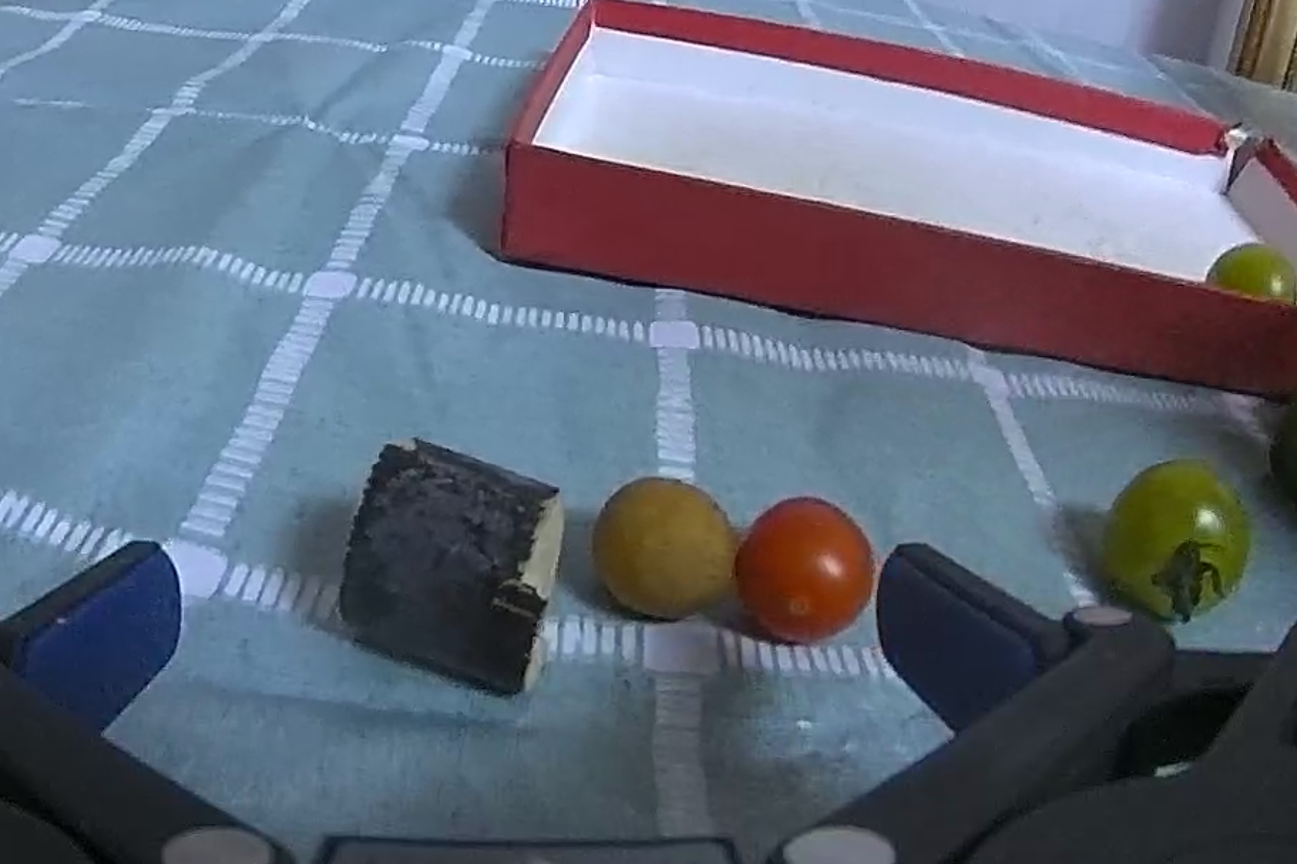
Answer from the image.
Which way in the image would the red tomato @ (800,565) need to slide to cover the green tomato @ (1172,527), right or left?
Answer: right
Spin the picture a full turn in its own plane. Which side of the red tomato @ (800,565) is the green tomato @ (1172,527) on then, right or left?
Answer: right
